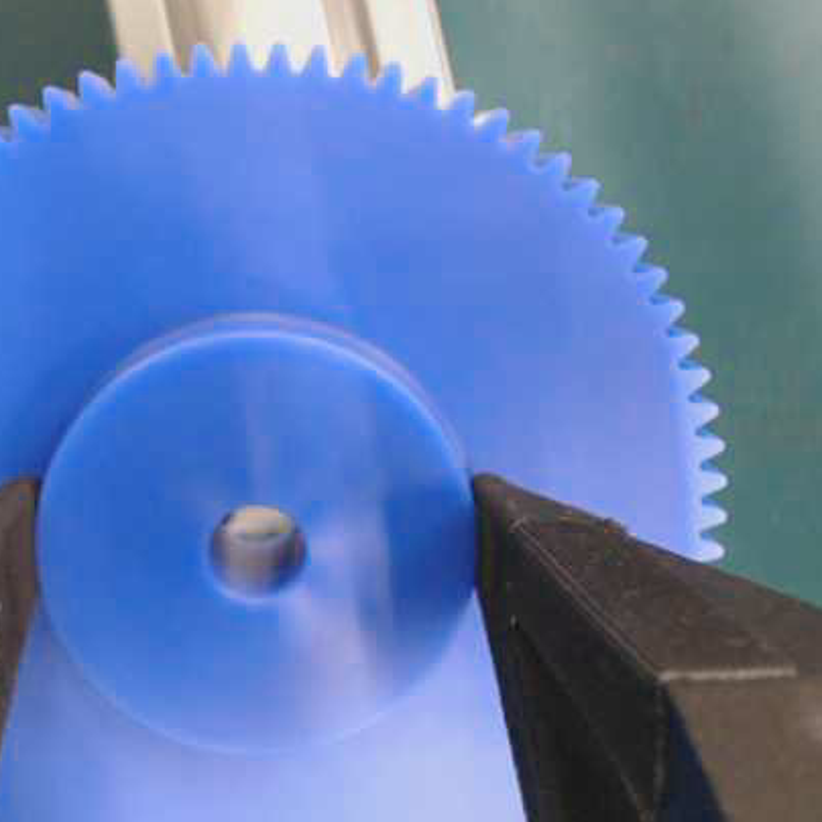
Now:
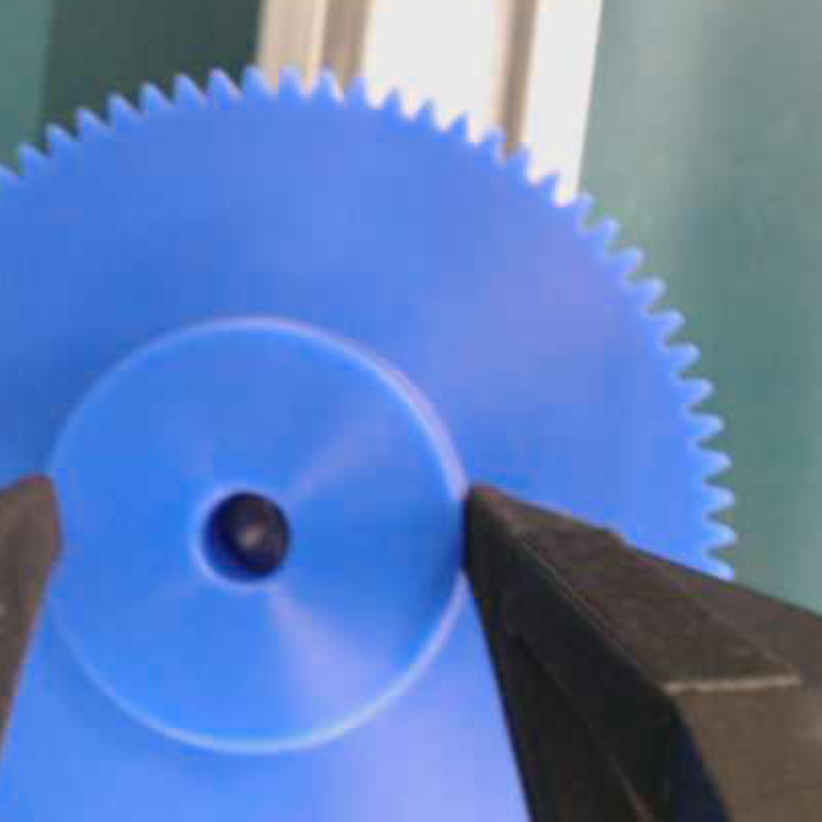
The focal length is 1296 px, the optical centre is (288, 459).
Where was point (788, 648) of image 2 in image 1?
on the gripper
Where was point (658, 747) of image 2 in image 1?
on the gripper
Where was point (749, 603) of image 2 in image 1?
on the gripper
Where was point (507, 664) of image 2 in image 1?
on the gripper
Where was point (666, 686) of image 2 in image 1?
on the gripper
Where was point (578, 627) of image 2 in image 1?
on the gripper
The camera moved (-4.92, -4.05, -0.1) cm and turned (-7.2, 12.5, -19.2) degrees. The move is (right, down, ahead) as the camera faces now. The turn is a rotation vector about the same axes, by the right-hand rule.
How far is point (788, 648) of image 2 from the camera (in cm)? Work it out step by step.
In image 1: it moves with the camera, so can't triangulate
Depth by eye ≈ 10.2 cm
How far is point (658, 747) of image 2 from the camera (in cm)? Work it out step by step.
In image 1: it moves with the camera, so can't triangulate
Depth by eye ≈ 10.2 cm
